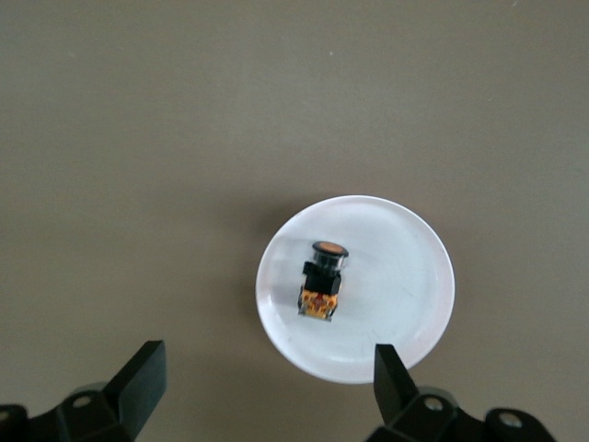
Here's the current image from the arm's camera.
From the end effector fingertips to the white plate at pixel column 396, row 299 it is 8 inches.
